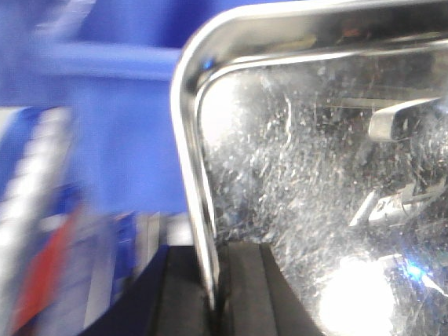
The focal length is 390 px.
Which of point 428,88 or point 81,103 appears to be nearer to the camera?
point 428,88

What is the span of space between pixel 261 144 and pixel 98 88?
0.177m

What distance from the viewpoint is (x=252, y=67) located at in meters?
0.136

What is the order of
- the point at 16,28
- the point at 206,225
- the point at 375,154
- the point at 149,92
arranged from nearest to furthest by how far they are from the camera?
the point at 206,225, the point at 375,154, the point at 149,92, the point at 16,28

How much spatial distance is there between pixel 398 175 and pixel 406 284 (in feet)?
0.126

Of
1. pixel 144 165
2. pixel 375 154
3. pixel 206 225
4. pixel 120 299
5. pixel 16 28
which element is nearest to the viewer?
pixel 120 299

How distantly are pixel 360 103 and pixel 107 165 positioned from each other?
0.779 feet

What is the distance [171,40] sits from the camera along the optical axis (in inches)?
23.26

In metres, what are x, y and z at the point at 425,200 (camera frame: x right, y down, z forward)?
(0.071, 0.011, 0.142)

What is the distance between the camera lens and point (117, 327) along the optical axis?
0.075 metres

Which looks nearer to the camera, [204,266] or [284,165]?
[204,266]

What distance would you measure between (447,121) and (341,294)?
7.3cm

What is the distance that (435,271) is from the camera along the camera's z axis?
5.61 inches

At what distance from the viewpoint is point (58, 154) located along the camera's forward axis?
498 millimetres

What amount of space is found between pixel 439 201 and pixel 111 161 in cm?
25.0

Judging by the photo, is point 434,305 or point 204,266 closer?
point 204,266

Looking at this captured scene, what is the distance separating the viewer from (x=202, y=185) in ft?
0.430

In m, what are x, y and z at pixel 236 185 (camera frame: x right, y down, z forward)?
(0.004, 0.006, 0.135)

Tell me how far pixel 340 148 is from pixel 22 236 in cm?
36.2

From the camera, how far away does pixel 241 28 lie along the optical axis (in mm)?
121

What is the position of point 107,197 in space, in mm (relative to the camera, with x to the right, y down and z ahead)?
(-105, 27, 347)

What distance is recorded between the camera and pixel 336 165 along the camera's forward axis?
0.140 meters

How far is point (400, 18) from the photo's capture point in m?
0.136
